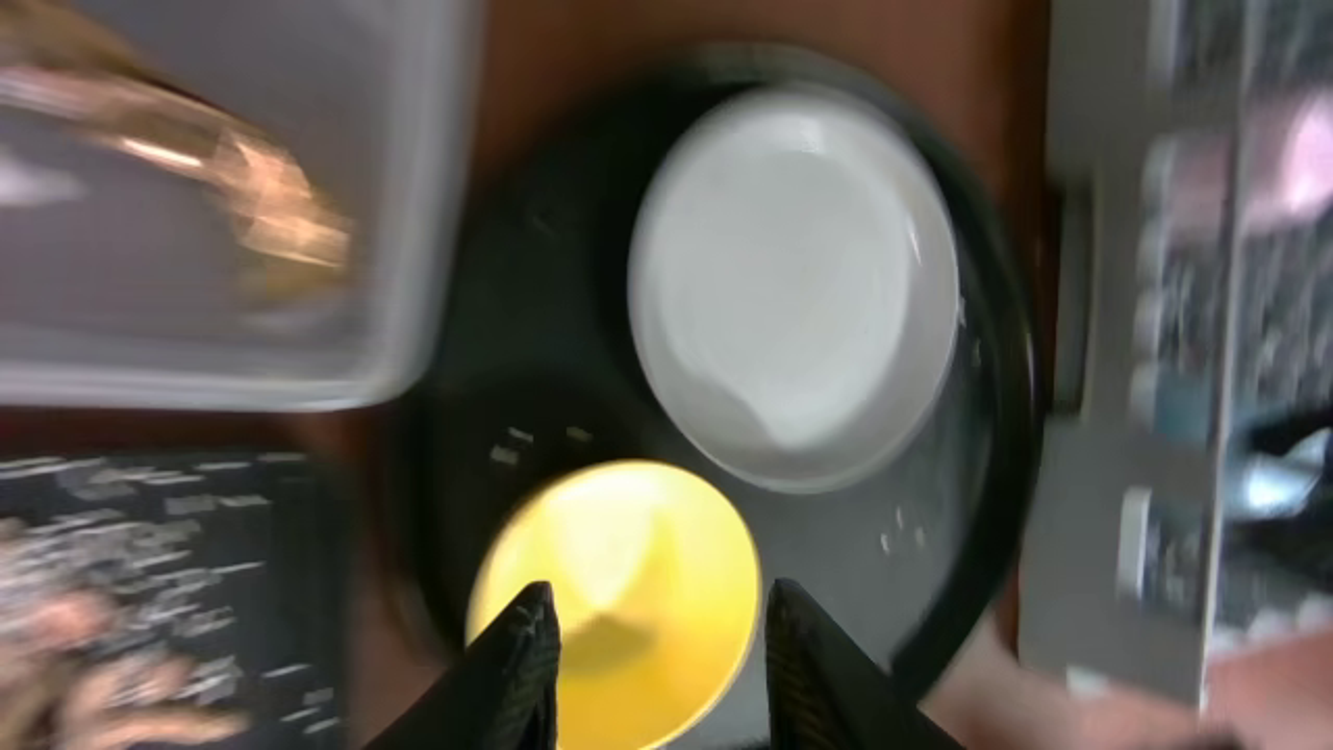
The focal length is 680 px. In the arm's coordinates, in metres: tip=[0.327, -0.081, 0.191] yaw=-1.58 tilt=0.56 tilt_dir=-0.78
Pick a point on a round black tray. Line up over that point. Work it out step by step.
Round black tray: pixel (530, 405)
Where the gripper would land: (467, 426)
Gap right in the image ≈ 0.027 m
Gap up in the image ≈ 0.008 m
Image right, in the arm's axes = (cos(yaw), sin(yaw)) = (cos(-1.58), sin(-1.58)) = (-0.009, -1.000)
Image up, in the arm's axes = (-sin(yaw), cos(yaw)) = (1.000, -0.009)
Move = gap right × image right + gap up × image up = 0.027 × (-0.009, -1.000) + 0.008 × (1.000, -0.009) = (0.008, -0.027) m
Goal = tip + move = (0.327, -0.081) + (0.008, -0.027) = (0.335, -0.108) m
Distance to move = √(0.008² + (-0.027)²) = 0.028 m
Lined up before the move (within 0.02 m)? 0.028 ≥ 0.02, so no
